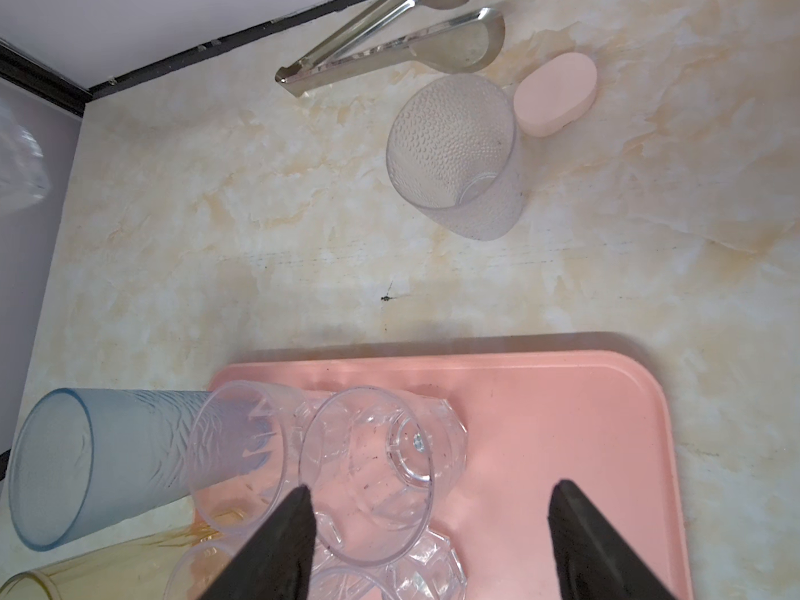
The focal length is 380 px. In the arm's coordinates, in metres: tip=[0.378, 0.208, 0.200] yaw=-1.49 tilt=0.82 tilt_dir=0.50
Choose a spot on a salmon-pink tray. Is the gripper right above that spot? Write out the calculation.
Salmon-pink tray: at (562, 414)
Spot straight below the gripper: (536, 434)
Gap right in the image: about 0.018 m
Gap up in the image: about 0.012 m
Image right, in the arm's axes = (cos(yaw), sin(yaw)) = (cos(-1.49), sin(-1.49)) = (0.081, -0.997)
Image up, in the arm's axes = (-sin(yaw), cos(yaw)) = (0.997, 0.081)
Move = gap right * image right + gap up * image up = 0.018 * (0.081, -0.997) + 0.012 * (0.997, 0.081) = (0.013, -0.017) m
New position = tip + move = (0.378, 0.208) + (0.013, -0.017) = (0.391, 0.191) m
Distance to move = sqrt(0.013^2 + (-0.017)^2) = 0.021 m
Lined up (within 0.02 m)? 0.021 >= 0.02, so no
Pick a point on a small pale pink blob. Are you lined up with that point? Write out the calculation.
Small pale pink blob: at (555, 95)
Spot straight below the gripper: (536, 434)
Gap right in the image: about 0.035 m
Gap up in the image: about 0.215 m
Image right, in the arm's axes = (cos(yaw), sin(yaw)) = (cos(-1.49), sin(-1.49)) = (0.081, -0.997)
Image up, in the arm's axes = (-sin(yaw), cos(yaw)) = (0.997, 0.081)
Move = gap right * image right + gap up * image up = 0.035 * (0.081, -0.997) + 0.215 * (0.997, 0.081) = (0.217, -0.017) m
New position = tip + move = (0.378, 0.208) + (0.217, -0.017) = (0.595, 0.191) m
Distance to move = sqrt(0.217^2 + (-0.017)^2) = 0.218 m
Lined up (within 0.02 m)? 0.218 >= 0.02, so no
